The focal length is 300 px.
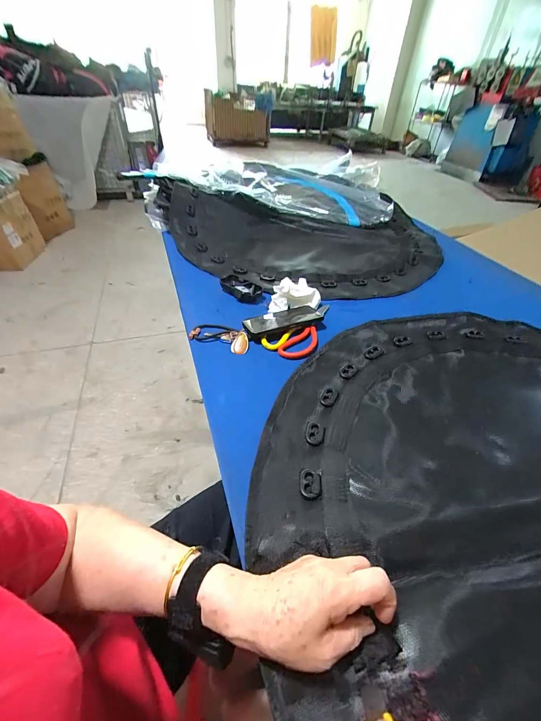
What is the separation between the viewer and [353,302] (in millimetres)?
760

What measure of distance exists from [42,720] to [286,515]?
0.246 metres

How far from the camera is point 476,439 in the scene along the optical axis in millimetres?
467

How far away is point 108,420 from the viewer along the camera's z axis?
1323 millimetres

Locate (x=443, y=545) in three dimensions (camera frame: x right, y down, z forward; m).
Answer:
(0.200, 0.214, 0.346)

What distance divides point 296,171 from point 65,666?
1.541 meters

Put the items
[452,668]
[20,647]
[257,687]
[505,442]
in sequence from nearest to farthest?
1. [20,647]
2. [452,668]
3. [505,442]
4. [257,687]

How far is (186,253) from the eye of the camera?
848 mm

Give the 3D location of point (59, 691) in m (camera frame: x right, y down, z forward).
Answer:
(-0.122, 0.191, 0.172)

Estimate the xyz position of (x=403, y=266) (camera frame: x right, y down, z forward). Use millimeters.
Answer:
(390, -277, 898)

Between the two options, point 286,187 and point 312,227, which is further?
point 286,187

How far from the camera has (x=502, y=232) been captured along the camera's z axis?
151.7cm

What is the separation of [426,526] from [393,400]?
8.00 inches

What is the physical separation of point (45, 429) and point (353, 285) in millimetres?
1355

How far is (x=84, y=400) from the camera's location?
1.391m

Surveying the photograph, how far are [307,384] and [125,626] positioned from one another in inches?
15.48

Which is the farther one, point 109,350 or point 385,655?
point 109,350

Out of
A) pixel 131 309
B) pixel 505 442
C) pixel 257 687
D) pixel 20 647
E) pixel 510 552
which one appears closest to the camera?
pixel 20 647

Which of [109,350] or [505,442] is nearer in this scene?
[505,442]

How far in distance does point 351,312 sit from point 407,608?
569 mm

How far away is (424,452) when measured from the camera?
1.442 ft

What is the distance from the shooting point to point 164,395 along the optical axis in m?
1.411

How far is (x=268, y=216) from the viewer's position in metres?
1.082
